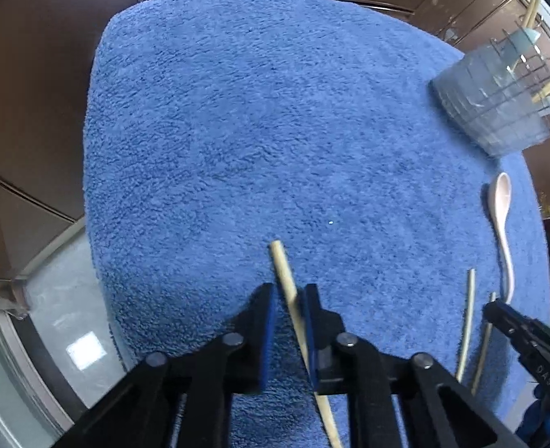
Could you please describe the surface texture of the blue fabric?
The blue fabric has a fuzzy, looped texture like terry cloth.

please estimate depth for the blue towel at 253,133
(in centimetres) Round it.
13

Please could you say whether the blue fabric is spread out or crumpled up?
Spread out flat

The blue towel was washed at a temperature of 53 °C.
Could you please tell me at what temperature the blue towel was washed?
The blue towel was washed at 53 °C.

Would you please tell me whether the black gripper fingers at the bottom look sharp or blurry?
Somewhat blurry

